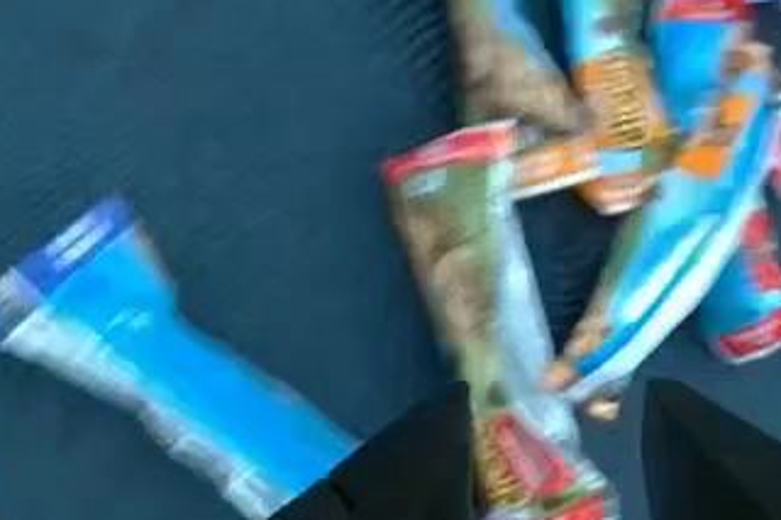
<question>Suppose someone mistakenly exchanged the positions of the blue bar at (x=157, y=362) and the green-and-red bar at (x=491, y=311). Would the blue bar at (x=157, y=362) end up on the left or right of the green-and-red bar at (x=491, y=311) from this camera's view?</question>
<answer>right</answer>
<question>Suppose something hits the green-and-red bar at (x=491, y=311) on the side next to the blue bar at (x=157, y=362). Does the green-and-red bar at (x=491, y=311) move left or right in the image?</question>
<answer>right</answer>
